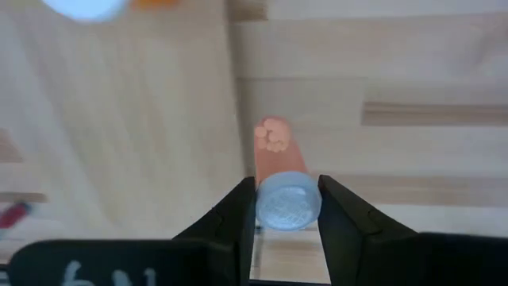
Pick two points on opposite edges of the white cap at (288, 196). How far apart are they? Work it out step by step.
Physical span: about 2.1 cm
Opposite edges: (288, 171), (288, 229)
Apparent span = 229 - 171 = 58 px
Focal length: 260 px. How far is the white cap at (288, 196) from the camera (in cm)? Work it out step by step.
Distance = focal length * physical span / apparent span = 260 * 2.1 / 58 = 9.4 cm
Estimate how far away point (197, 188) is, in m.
0.22
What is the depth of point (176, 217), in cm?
24.1
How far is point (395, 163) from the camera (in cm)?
24.2
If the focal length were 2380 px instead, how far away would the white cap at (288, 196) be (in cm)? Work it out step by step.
Distance = focal length * physical span / apparent span = 2380 * 2.1 / 58 = 86.2 cm
